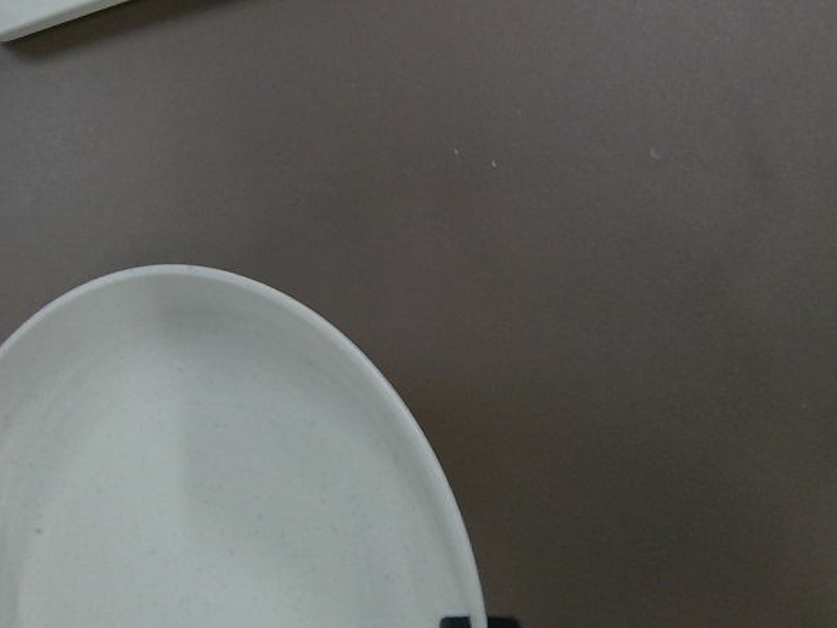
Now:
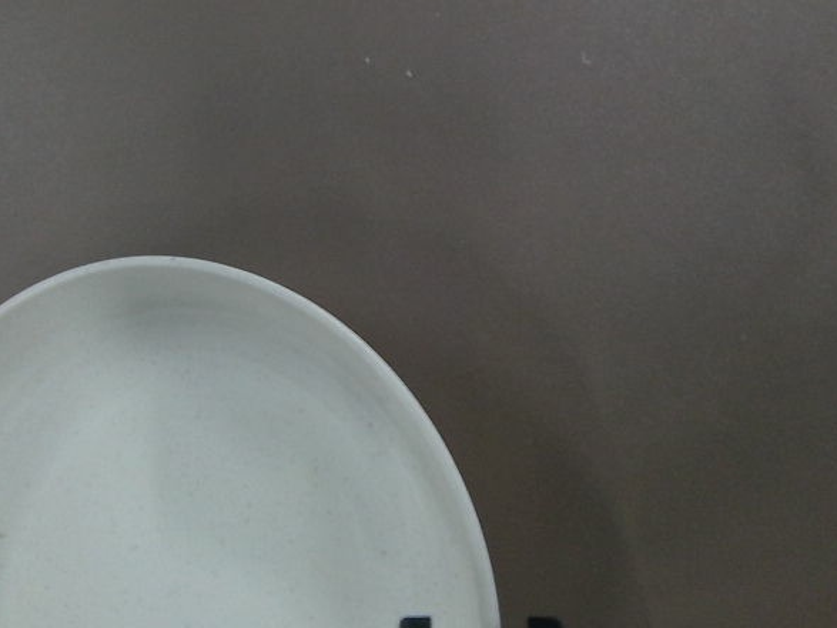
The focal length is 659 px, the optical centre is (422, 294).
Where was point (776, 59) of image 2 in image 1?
[828, 157]
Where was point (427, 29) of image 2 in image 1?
[511, 126]
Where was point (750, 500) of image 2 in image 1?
[812, 552]
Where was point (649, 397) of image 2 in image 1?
[718, 458]
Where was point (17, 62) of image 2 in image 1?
[142, 148]
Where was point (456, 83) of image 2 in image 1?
[538, 174]
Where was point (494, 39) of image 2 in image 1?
[571, 135]
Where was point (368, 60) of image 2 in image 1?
[458, 153]
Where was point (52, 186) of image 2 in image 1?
[175, 259]
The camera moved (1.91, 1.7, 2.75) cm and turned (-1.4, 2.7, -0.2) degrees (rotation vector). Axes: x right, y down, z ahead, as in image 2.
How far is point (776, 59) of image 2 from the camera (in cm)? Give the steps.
Same point in image 1: (828, 157)
Lens distortion: small
Without the rotation = (828, 157) rotated by (1.4, -2.7, 0.2) degrees = (789, 145)
Disparity in y = 145 − 59 = 86 px
Pixels from centre = 145 − 294 = -149 px
Depth = (focal length × move down − pixels from centre × move ahead) / disparity = (659 × 1.7 − (-149) × 2.75) / 86 = (1120.3 − (-409.75)) / 86 = 1530.05 / 86 = 17.8 cm
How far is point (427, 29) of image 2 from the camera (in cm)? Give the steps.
Same point in image 1: (511, 126)
Lens distortion: small
Without the rotation = (511, 126) rotated by (1.4, -2.7, 0.2) degrees = (481, 110)
Disparity in y = 110 − 29 = 81 px
Pixels from centre = 110 − 294 = -184 px
Depth = (focal length × move down − pixels from centre × move ahead) / disparity = (659 × 1.7 − (-184) × 2.75) / 81 = (1120.3 − (-506)) / 81 = 1626.3 / 81 = 20.1 cm
